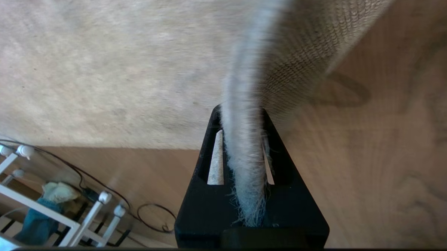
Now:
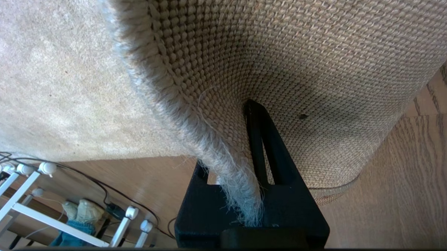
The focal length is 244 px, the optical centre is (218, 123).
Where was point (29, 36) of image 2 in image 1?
[1, 37]
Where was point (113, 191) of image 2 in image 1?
[88, 176]
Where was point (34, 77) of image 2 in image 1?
[8, 70]
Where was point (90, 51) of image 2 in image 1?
[53, 55]
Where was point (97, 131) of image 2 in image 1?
[67, 121]
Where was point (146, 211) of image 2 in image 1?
[119, 197]
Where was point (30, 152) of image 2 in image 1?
[9, 135]
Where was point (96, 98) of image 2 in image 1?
[62, 93]
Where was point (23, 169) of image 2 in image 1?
[2, 150]
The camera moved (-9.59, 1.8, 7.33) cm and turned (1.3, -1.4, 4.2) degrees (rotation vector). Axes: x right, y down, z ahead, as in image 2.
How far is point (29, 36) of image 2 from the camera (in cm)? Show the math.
Same point in image 1: (1, 37)
Lens distortion: small
With the camera's turn undone = (1, 37) rotated by (-1.3, 1.4, -4.2) degrees = (8, 60)
Shift in y = 60 - 36 = 24 px
Pixels from centre = 60 - 123 = -63 px
Depth = (focal length * move down - pixels from centre * move ahead) / shift = (244 * 1.8 - (-63) * 7.33) / 24 = (439.2 - (-461.79)) / 24 = 900.99 / 24 = 37.5 cm
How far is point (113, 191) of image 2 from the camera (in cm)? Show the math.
Same point in image 1: (88, 176)
Lens distortion: small
With the camera's turn undone = (88, 176) rotated by (-1.3, 1.4, -4.2) degrees = (99, 190)
Shift in x = 99 - 113 = -14 px
Pixels from centre = 99 - 218 = -119 px
Depth = (focal length * move right - pixels from centre * move ahead) / shift = (244 * (-9.59) - (-119) * 7.33) / (-14) = (-2339.96 - (-872.27)) / (-14) = -1467.69 / (-14) = 104.8 cm
